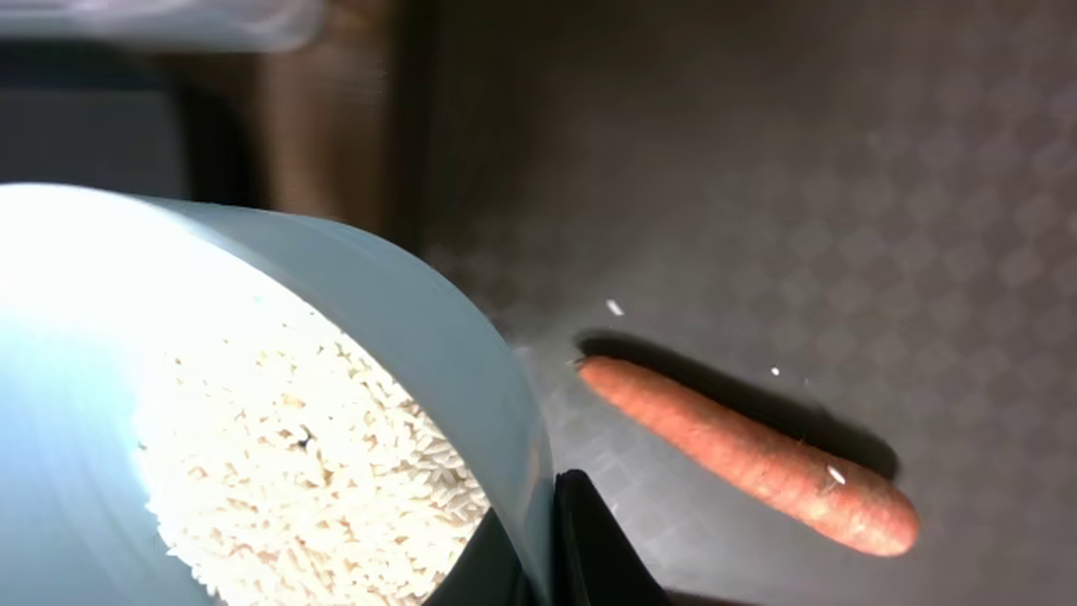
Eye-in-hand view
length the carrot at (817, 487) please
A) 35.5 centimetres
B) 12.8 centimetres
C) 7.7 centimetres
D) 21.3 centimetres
B

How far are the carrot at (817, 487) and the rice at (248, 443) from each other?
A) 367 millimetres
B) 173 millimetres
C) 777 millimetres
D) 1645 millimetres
B

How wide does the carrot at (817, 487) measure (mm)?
23 millimetres

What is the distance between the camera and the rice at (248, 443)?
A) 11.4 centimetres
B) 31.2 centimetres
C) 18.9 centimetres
A

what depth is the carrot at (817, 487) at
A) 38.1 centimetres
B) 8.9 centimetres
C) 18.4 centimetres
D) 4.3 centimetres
C

